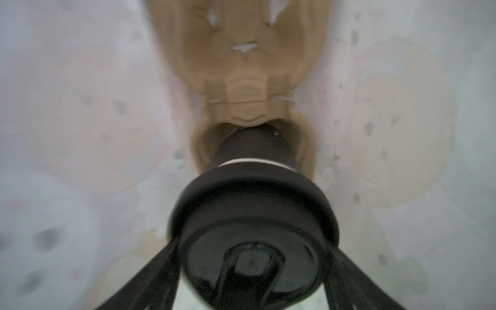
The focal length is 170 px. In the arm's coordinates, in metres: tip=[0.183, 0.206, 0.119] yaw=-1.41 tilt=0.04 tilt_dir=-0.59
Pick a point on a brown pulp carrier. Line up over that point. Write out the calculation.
Brown pulp carrier: pixel (242, 67)
Going straight down, the gripper lands at: (250, 250)
Gap right in the picture ~ -0.005 m
Gap up in the picture ~ 0.083 m
Picture right, in the arm's axes = (cos(yaw), sin(yaw)) = (cos(-1.41), sin(-1.41)) = (0.160, -0.987)
Picture up, in the arm's axes = (-sin(yaw), cos(yaw)) = (0.987, 0.160)
Move = gap right * picture right + gap up * picture up = -0.005 * (0.160, -0.987) + 0.083 * (0.987, 0.160) = (0.081, 0.018) m
Target = tip + move = (0.183, 0.206) + (0.081, 0.018) = (0.264, 0.224) m
Distance to move = sqrt(0.081**2 + 0.018**2) = 0.083 m
Lined up already (within 0.02 m)? 0.083 >= 0.02, so no
